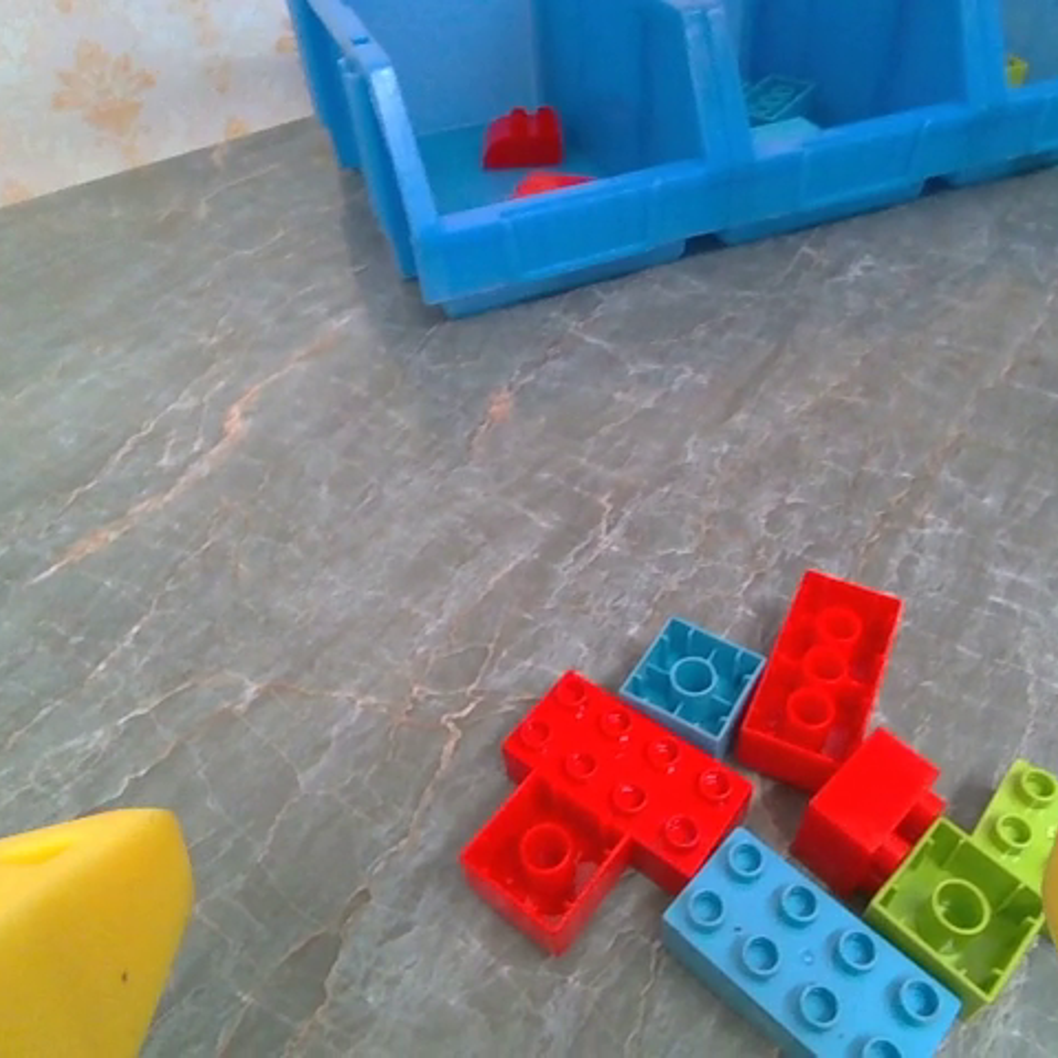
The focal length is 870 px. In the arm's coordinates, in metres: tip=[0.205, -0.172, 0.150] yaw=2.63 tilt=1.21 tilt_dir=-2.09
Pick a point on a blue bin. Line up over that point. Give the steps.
Blue bin: at (574, 232)
Where the gripper would land: below the image
Error right in the image ≈ -0.017 m
Error up in the image ≈ 0.329 m
Image right, in the arm's axes = (cos(yaw), sin(yaw)) = (cos(2.63), sin(2.63)) = (-0.872, 0.490)
Image up, in the arm's axes = (-sin(yaw), cos(yaw)) = (-0.490, -0.872)
Move = error right × image right + error up × image up = -0.017 × (-0.872, 0.490) + 0.329 × (-0.490, -0.872) = (-0.146, -0.295) m
Target = tip + move = (0.205, -0.172) + (-0.146, -0.295) = (0.059, -0.467) m
Length of the move = √((-0.146)² + (-0.295)²) = 0.329 m
Lined up before the move (within 0.02 m)? 0.329 ≥ 0.02, so no
